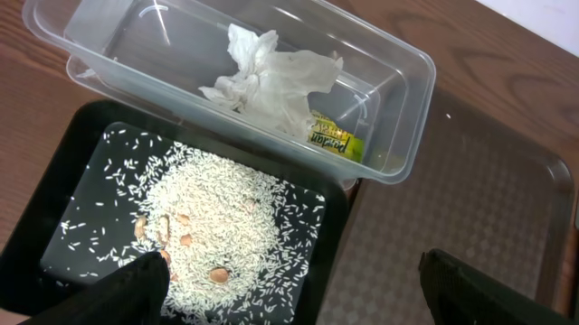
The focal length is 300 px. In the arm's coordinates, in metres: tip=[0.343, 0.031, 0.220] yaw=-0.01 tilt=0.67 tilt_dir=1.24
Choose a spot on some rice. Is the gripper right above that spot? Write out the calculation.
Rice: pixel (218, 217)
Where the gripper would land: (237, 230)
Error right in the picture ≈ -0.020 m
Error up in the picture ≈ 0.014 m
Picture right, in the arm's axes = (cos(yaw), sin(yaw)) = (cos(-0.01), sin(-0.01)) = (1.000, -0.010)
Picture up, in the arm's axes = (-sin(yaw), cos(yaw)) = (0.010, 1.000)
Move = error right * picture right + error up * picture up = -0.020 * (1.000, -0.010) + 0.014 * (0.010, 1.000) = (-0.020, 0.014) m
New position = tip + move = (0.343, 0.031) + (-0.020, 0.014) = (0.323, 0.045) m
Length of the move = sqrt((-0.020)^2 + 0.014^2) = 0.024 m
Lined up (within 0.02 m)? 0.024 >= 0.02, so no
